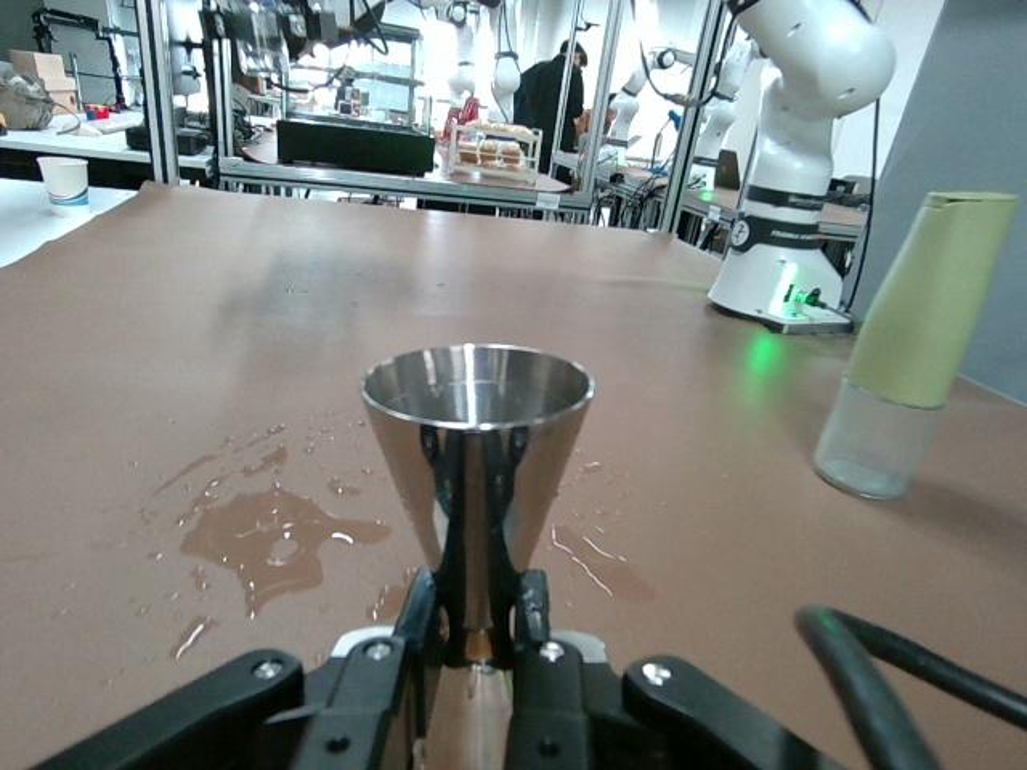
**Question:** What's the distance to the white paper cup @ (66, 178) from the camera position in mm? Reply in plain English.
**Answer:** Roughly 1006mm.

